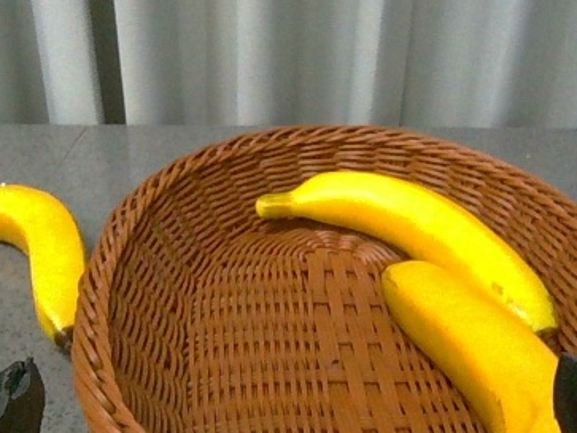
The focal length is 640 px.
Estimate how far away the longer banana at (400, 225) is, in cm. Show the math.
True size ≈ 15.8 cm
Endpoints: (301, 184), (545, 286)
Size in the image = √((545 - 301)² + (286 - 184)²) = 264 px
Distance from the camera = focal length · true size / size in the image = 640 · 15.8 / 264 = 38.3 cm
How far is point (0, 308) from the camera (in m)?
0.374
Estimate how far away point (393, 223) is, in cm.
38.6
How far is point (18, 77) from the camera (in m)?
0.661
